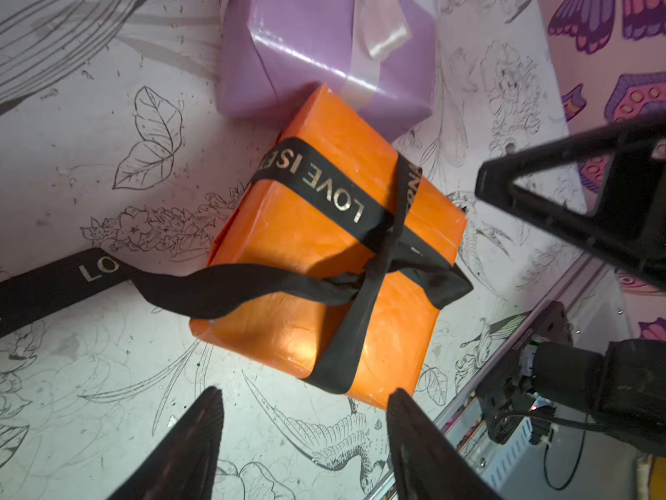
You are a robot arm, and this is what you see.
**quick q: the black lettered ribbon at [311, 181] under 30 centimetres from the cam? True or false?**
True.

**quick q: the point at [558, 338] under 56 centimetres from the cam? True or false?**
True.

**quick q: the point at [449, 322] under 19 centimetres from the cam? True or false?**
False.

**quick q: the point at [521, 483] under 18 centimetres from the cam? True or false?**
False.

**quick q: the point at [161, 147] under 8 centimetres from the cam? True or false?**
False.

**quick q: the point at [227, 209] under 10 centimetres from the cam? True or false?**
False.

